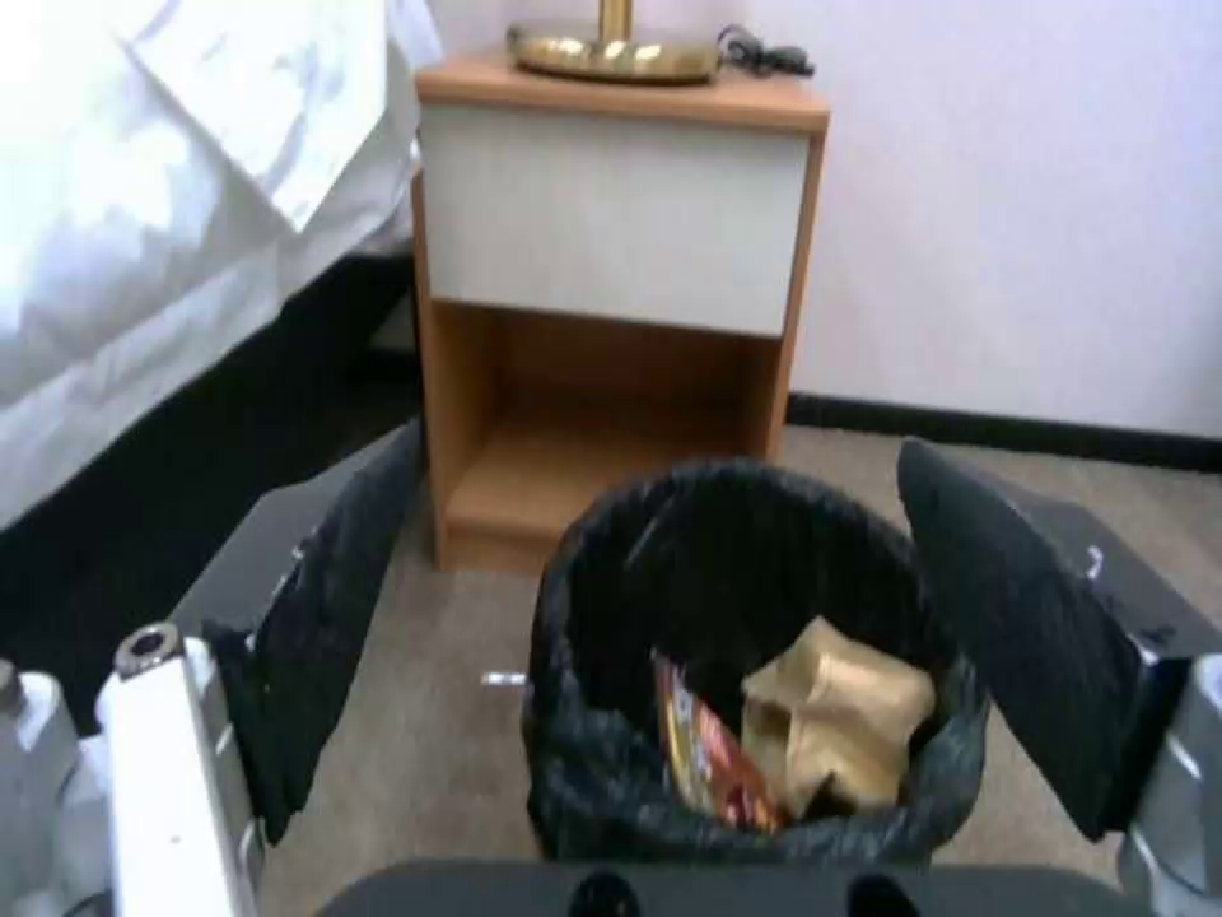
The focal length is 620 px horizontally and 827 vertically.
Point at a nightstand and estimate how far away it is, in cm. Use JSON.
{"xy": [612, 233], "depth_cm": 59.7}
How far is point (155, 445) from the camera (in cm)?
42.4
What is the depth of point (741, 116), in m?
0.55
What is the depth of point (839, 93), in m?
0.90
